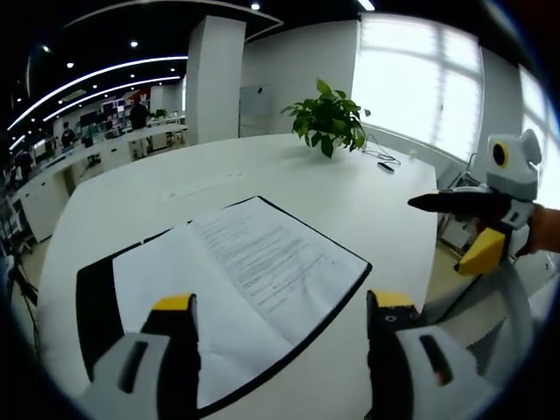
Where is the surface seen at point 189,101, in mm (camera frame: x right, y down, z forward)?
(-1438, -1685, 2228)

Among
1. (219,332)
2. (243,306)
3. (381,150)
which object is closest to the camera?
(219,332)

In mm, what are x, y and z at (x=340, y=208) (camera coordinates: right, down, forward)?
(147, -3, 447)

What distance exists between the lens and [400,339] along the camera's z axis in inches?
1.95

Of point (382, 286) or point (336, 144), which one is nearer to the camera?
point (382, 286)

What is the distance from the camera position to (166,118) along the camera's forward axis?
378.1 cm

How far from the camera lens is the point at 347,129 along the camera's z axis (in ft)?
2.230

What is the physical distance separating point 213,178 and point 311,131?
19.22 inches

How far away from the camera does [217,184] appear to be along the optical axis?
515 millimetres

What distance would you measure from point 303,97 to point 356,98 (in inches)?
33.37

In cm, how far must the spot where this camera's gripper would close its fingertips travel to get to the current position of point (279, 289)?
12.6

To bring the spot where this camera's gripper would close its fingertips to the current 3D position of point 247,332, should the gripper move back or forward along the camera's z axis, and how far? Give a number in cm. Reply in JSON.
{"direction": "forward", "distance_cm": 6.0}

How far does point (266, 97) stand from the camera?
276.3 centimetres

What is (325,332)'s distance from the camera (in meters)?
0.187

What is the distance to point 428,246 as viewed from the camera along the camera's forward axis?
33.3 centimetres

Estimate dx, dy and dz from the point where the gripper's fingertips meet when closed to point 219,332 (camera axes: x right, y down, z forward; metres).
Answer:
(-0.077, 0.085, 0.055)

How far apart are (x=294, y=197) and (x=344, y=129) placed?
410 millimetres

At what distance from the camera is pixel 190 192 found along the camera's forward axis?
46.3cm

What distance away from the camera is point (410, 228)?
39.1cm

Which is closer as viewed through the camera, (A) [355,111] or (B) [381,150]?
(A) [355,111]

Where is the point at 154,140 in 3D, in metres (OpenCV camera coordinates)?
(-3.155, -1.713, 3.513)

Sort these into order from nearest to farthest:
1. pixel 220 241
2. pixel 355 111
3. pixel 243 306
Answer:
1. pixel 243 306
2. pixel 220 241
3. pixel 355 111

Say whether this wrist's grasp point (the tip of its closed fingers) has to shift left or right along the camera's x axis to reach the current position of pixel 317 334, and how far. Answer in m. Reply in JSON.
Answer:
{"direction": "right", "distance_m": 0.039}

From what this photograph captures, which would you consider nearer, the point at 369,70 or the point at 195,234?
the point at 195,234

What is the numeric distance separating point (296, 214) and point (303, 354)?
0.951 feet

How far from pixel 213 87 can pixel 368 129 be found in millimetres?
2238

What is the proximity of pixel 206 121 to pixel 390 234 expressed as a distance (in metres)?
2.769
